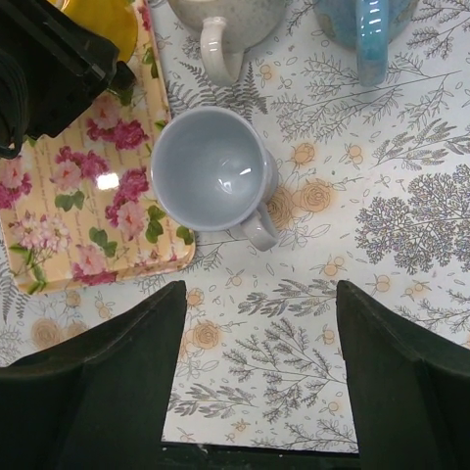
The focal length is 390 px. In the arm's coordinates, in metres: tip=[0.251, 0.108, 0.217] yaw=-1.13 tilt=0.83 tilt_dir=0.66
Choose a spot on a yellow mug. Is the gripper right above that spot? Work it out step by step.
Yellow mug: at (110, 19)
Where the gripper would land: (315, 244)
Offset right in the picture: about -0.160 m
Offset up in the picture: about 0.186 m
Picture right, in the arm's axes = (cos(yaw), sin(yaw)) = (cos(-1.13), sin(-1.13)) = (0.427, -0.904)
Picture up, in the arm's axes = (-sin(yaw), cos(yaw)) = (0.904, 0.427)
Move = offset right * picture right + offset up * picture up = -0.160 * (0.427, -0.904) + 0.186 * (0.904, 0.427) = (0.100, 0.224) m
Target = tip + move = (0.251, 0.108) + (0.100, 0.224) = (0.351, 0.332) m
Distance to move = sqrt(0.100^2 + 0.224^2) = 0.245 m
Lined up (within 0.02 m)? 0.245 >= 0.02, so no
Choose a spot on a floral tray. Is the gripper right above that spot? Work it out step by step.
Floral tray: at (83, 222)
Where the gripper would land: (315, 244)
Offset right in the picture: about -0.236 m
Offset up in the picture: about 0.020 m
Picture right, in the arm's axes = (cos(yaw), sin(yaw)) = (cos(-1.13), sin(-1.13)) = (0.427, -0.904)
Picture up, in the arm's axes = (-sin(yaw), cos(yaw)) = (0.904, 0.427)
Move = offset right * picture right + offset up * picture up = -0.236 * (0.427, -0.904) + 0.020 * (0.904, 0.427) = (-0.083, 0.222) m
Target = tip + move = (0.251, 0.108) + (-0.083, 0.222) = (0.168, 0.330) m
Distance to move = sqrt((-0.083)^2 + 0.222^2) = 0.237 m
Lined up (within 0.02 m)? 0.237 >= 0.02, so no
